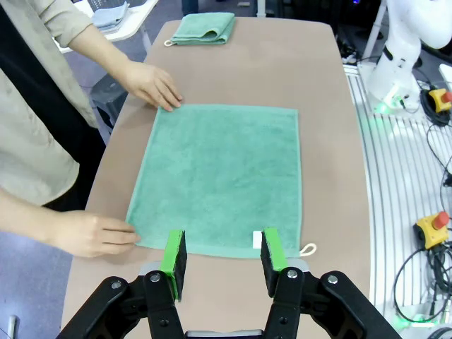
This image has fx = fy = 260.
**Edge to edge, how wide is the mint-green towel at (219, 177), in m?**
About 0.337 m, judging by the image.

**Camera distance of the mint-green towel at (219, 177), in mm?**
Looks like 506 mm.

